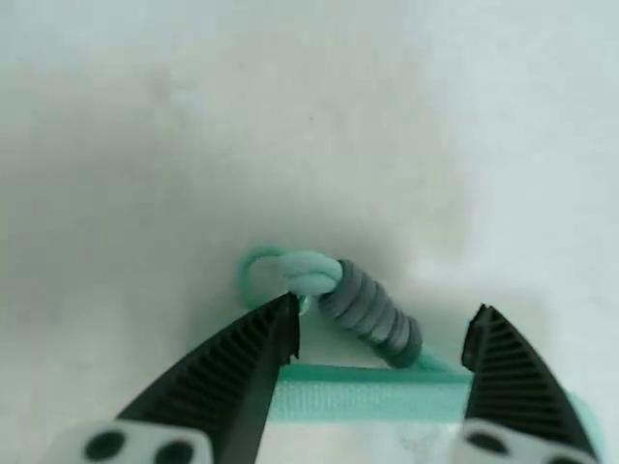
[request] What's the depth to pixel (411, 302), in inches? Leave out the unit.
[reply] 6.3
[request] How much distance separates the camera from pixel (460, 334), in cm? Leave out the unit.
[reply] 16.6
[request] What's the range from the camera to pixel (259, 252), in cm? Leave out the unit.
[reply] 14.3
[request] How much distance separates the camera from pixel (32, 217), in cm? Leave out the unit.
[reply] 12.4
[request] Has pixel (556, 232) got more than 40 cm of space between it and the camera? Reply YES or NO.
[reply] NO
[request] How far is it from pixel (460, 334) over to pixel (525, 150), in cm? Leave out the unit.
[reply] 7.4
